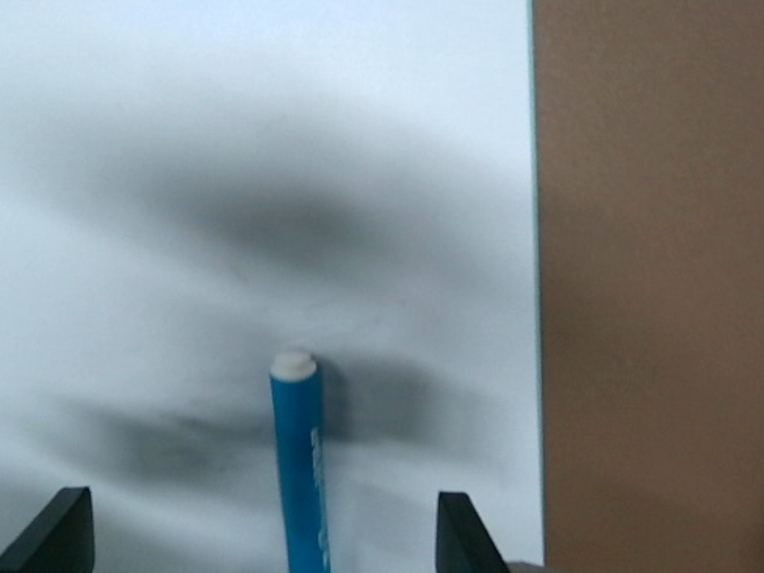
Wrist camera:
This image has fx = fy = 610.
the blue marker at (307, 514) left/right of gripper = right
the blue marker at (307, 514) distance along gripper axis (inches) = 1.6
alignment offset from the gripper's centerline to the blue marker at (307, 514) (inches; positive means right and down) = 0.4, 0.9
